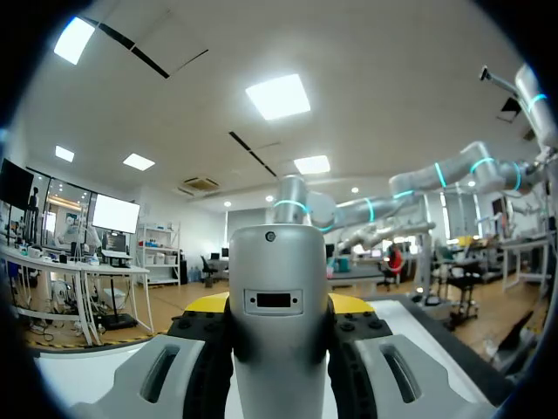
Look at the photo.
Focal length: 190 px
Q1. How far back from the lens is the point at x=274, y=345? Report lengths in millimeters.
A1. ~71 mm

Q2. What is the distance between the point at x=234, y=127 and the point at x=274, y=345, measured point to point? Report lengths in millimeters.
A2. ~2703 mm

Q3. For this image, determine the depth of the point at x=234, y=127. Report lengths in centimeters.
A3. ~234.1 cm

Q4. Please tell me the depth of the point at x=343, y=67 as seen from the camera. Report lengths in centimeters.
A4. ~136.2 cm

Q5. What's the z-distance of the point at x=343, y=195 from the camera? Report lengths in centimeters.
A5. ~493.2 cm

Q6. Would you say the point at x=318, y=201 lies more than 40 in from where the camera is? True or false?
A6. false

